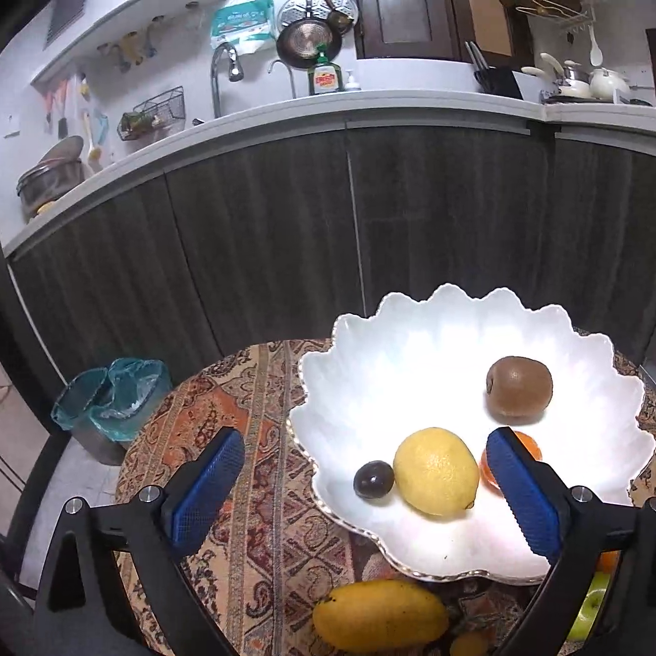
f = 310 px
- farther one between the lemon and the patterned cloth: patterned cloth
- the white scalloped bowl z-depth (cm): 32.1
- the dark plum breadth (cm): 2.6
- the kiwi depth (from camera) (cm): 22.8
